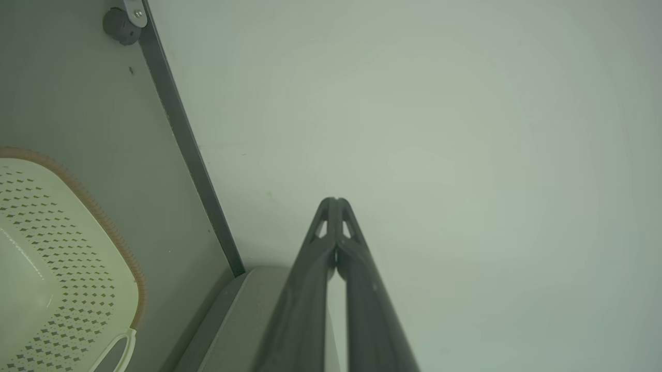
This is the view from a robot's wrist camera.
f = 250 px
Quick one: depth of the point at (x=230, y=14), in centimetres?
Close to 46.9 centimetres.
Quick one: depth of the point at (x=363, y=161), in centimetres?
Close to 58.5 centimetres.
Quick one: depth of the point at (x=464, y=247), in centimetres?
Close to 63.2 centimetres.
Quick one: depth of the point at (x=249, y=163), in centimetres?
Close to 62.6 centimetres.
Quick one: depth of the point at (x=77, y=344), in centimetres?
Close to 32.7 centimetres.
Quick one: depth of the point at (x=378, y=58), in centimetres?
Close to 47.8 centimetres.
